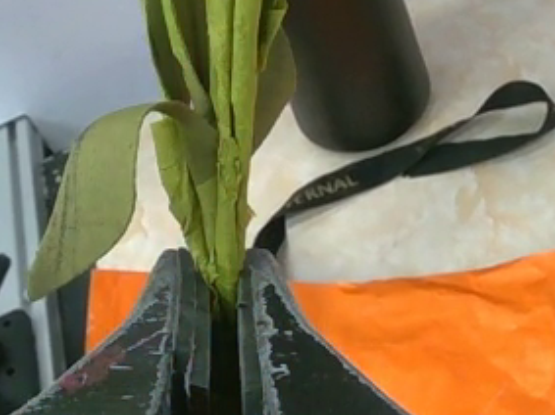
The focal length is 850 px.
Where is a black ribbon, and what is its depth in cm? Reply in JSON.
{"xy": [440, 155], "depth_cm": 56.6}
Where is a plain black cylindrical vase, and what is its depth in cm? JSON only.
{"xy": [365, 83], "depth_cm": 55.0}
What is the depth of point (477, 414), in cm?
44.3
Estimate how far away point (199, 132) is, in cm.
12.2
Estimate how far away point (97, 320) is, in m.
0.465
